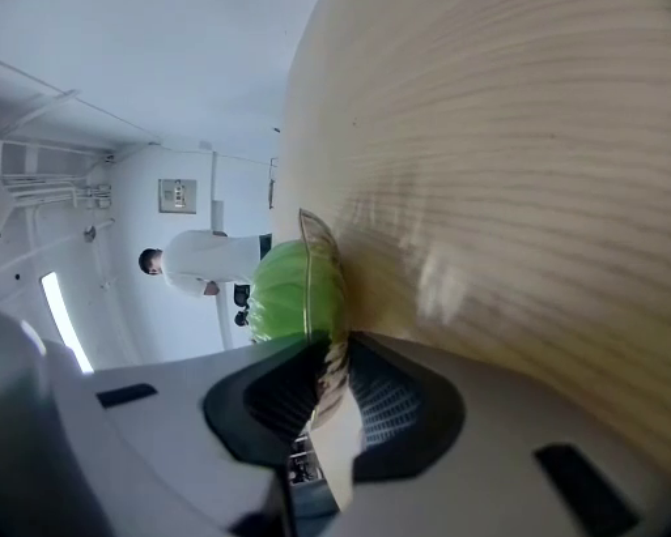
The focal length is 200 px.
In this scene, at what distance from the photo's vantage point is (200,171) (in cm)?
208.2

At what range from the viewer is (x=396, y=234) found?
108 millimetres

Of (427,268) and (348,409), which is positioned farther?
(348,409)

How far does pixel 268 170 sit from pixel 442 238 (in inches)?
113.40

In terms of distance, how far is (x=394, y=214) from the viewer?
10.9 centimetres

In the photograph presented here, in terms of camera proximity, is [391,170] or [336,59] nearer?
[391,170]

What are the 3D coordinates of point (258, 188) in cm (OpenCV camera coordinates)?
(-107.9, -108.7, 248.2)

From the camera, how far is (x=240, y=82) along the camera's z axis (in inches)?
26.87

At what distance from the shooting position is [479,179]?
60 millimetres

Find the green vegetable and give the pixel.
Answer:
(287,292)

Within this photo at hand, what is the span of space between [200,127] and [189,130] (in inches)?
7.97

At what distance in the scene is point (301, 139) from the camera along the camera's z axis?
12.75 inches

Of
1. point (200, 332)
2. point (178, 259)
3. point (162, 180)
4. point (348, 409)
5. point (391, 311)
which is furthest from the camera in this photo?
point (200, 332)

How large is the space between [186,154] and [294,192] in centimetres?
273.0

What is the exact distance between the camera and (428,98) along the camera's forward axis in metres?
0.07

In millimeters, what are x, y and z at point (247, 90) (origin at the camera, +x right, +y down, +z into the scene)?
(-492, -960, 769)

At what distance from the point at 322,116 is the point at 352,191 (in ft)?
0.50

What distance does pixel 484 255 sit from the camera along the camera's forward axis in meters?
0.06
